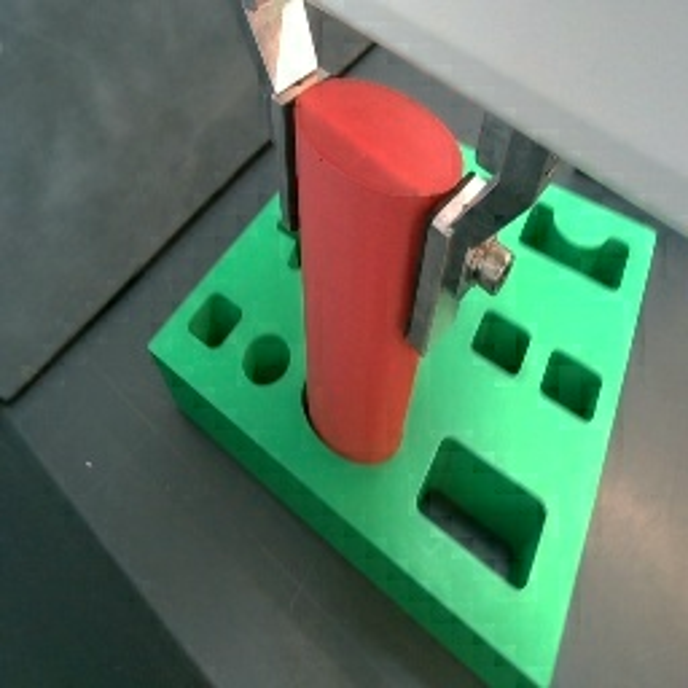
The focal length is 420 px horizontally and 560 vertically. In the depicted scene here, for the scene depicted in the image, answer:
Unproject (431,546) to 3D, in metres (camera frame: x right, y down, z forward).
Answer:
(0.042, 0.066, 0.186)

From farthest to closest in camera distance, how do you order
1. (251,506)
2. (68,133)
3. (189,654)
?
(68,133)
(251,506)
(189,654)

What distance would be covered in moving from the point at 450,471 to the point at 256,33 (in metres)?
0.18

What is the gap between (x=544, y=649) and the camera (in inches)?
6.52

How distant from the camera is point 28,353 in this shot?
0.926ft

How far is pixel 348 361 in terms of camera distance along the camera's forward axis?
0.515ft

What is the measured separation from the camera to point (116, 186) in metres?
0.32

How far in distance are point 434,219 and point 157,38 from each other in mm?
328

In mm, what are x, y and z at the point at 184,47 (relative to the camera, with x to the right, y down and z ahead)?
(-128, -190, 352)

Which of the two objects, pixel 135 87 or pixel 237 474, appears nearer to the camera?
pixel 237 474

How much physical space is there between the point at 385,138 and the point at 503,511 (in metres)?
0.16

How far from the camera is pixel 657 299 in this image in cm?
30.8

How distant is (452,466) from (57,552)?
20.0 cm

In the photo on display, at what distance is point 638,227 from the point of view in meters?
0.27

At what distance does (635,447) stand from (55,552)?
325mm

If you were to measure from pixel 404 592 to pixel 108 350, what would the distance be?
0.24 metres

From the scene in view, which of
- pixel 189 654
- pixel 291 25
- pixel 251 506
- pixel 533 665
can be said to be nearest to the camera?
pixel 291 25

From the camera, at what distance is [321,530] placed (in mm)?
230

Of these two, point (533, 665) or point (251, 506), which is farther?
point (251, 506)

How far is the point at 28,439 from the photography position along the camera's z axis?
0.888ft

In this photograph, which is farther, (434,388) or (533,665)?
(434,388)

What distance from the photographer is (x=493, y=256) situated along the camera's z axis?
0.12m

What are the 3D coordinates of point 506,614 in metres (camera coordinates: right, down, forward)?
(0.070, 0.083, 0.172)
